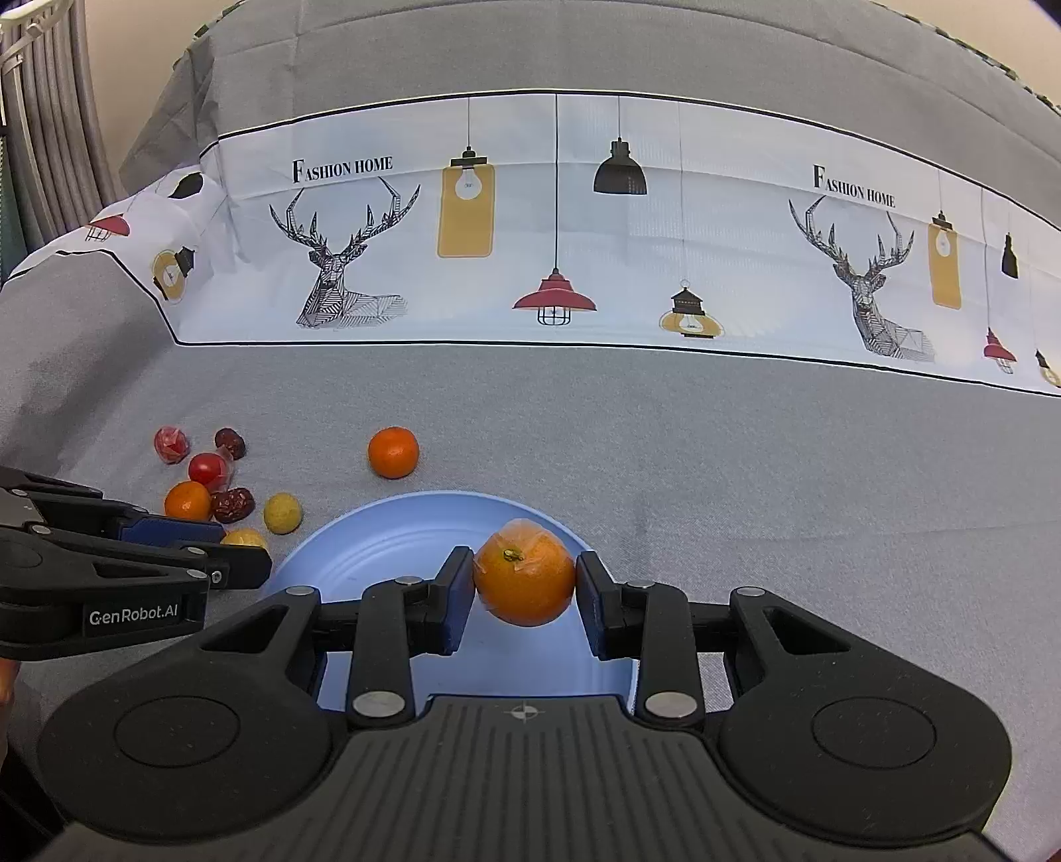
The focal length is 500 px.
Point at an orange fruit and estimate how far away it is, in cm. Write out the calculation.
Location: (524, 569)
Edges: (493, 613), (557, 538)
Apparent span = sqrt((557 - 493)^2 + (613 - 538)^2) = 99 px
Actual span ≈ 2.9 cm
Distance = focal length * actual span / apparent span = 500 * 2.9 / 99 = 14.6 cm
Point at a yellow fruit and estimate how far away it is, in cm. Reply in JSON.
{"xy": [282, 513], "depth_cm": 29.6}
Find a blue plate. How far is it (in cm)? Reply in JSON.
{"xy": [406, 534], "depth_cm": 28.9}
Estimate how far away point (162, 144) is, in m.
0.52
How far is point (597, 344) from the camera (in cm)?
44.7
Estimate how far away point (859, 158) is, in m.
0.43
